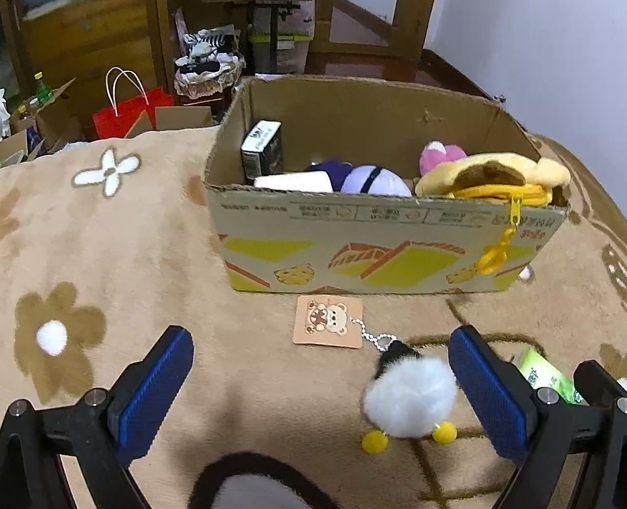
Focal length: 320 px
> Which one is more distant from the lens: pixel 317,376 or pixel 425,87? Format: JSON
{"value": "pixel 425,87"}
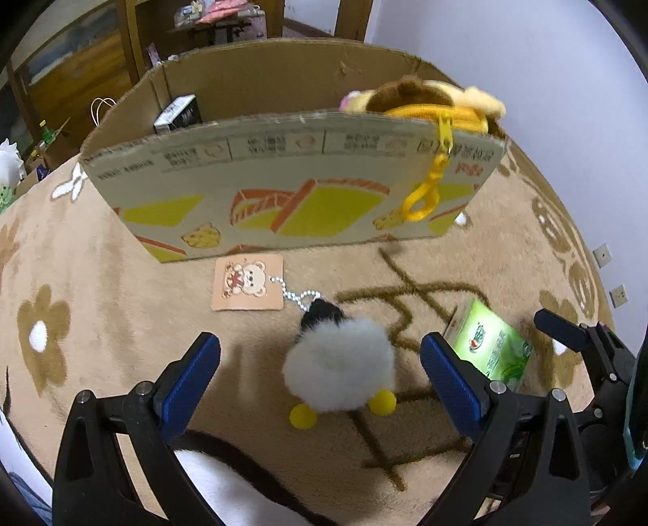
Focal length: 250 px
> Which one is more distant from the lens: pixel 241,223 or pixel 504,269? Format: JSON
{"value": "pixel 504,269"}
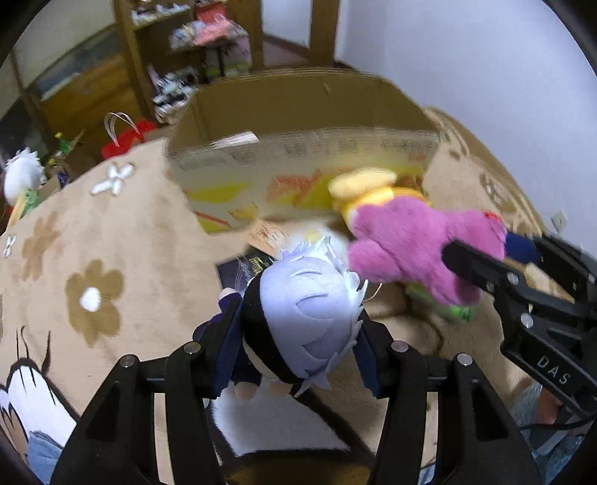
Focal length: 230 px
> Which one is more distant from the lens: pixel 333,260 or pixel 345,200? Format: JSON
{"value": "pixel 345,200"}
